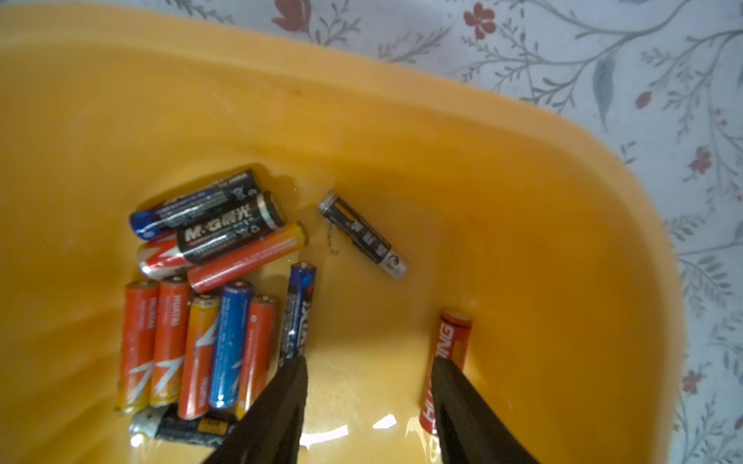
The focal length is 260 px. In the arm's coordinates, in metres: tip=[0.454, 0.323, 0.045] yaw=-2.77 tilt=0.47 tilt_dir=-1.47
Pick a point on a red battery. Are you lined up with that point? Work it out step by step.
Red battery: at (140, 292)
Where the gripper would land: (363, 350)
Gap right in the image: about -0.079 m
Gap up in the image: about 0.030 m
Image right, in the arm's axes = (cos(yaw), sin(yaw)) = (cos(-2.77), sin(-2.77)) = (-0.932, -0.363)
Image up, in the arm's axes = (-sin(yaw), cos(yaw)) = (0.363, -0.932)
Move = gap right * image right + gap up * image up = -0.079 * (-0.932, -0.363) + 0.030 * (0.363, -0.932) = (0.085, 0.001) m
Target = tip + move = (0.454, 0.323) + (0.085, 0.001) = (0.539, 0.324) m
Length of the move = sqrt(0.085^2 + 0.001^2) = 0.085 m
Lined up (within 0.02 m)? 0.085 >= 0.02, so no
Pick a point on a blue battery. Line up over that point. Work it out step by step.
Blue battery: at (236, 290)
Where the gripper would land: (363, 350)
Gap right in the image: about -0.048 m
Gap up in the image: about 0.028 m
Image right, in the arm's axes = (cos(yaw), sin(yaw)) = (cos(-2.77), sin(-2.77)) = (-0.932, -0.363)
Image up, in the arm's axes = (-sin(yaw), cos(yaw)) = (0.363, -0.932)
Move = gap right * image right + gap up * image up = -0.048 * (-0.932, -0.363) + 0.028 * (0.363, -0.932) = (0.055, -0.009) m
Target = tip + move = (0.454, 0.323) + (0.055, -0.009) = (0.509, 0.314) m
Length of the move = sqrt(0.055^2 + (-0.009)^2) = 0.056 m
Lined up to begin with (within 0.02 m)? 0.056 >= 0.02, so no
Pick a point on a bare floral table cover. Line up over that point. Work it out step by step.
Bare floral table cover: at (636, 66)
Where the gripper would land: (363, 350)
Gap right in the image: about 0.136 m
Gap up in the image: about 0.126 m
Image right, in the arm's axes = (cos(yaw), sin(yaw)) = (cos(-2.77), sin(-2.77)) = (-0.932, -0.363)
Image up, in the arm's axes = (-sin(yaw), cos(yaw)) = (0.363, -0.932)
Move = gap right * image right + gap up * image up = 0.136 * (-0.932, -0.363) + 0.126 * (0.363, -0.932) = (-0.081, -0.167) m
Target = tip + move = (0.454, 0.323) + (-0.081, -0.167) = (0.373, 0.156) m
Length of the move = sqrt((-0.081)^2 + (-0.167)^2) = 0.186 m
Lined up to begin with (within 0.02 m)? 0.186 >= 0.02, so no
